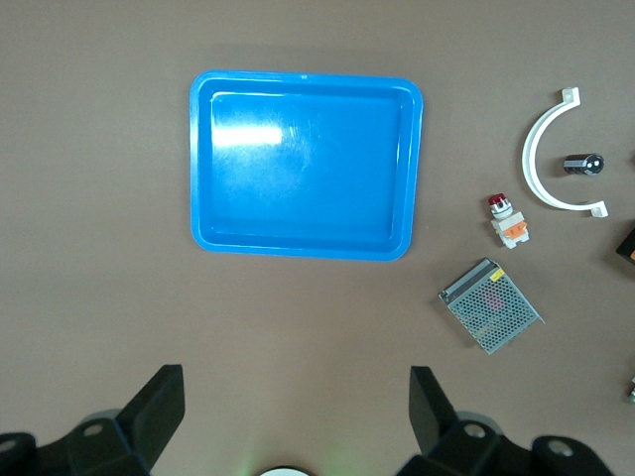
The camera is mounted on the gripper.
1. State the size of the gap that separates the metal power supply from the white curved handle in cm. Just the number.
11
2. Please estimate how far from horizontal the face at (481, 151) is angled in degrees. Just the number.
0
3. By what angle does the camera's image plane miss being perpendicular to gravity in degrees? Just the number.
11
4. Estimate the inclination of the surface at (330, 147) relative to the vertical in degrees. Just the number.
90
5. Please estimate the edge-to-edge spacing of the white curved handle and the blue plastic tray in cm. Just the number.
16
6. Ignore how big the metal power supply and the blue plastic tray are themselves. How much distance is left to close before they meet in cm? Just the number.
9
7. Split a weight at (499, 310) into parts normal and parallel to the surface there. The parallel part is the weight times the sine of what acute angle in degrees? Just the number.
2
